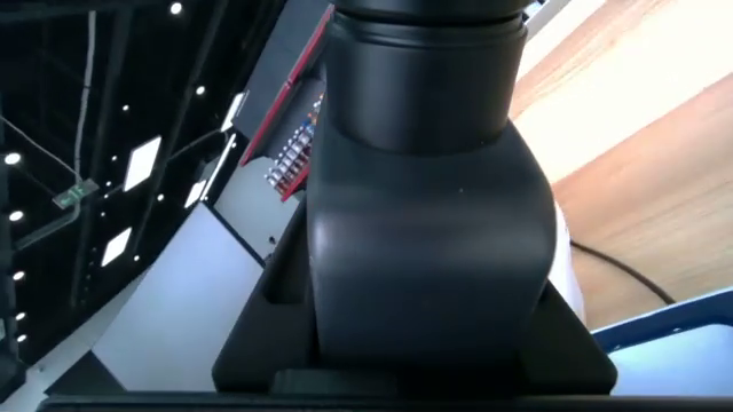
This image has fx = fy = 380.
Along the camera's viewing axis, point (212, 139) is 12.5 feet out.
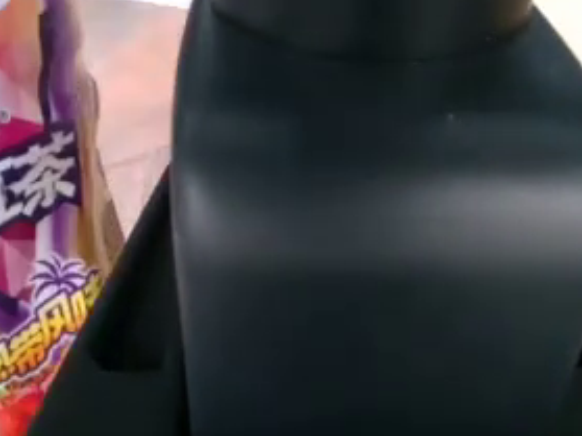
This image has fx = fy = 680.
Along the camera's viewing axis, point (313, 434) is 0.2 feet out.
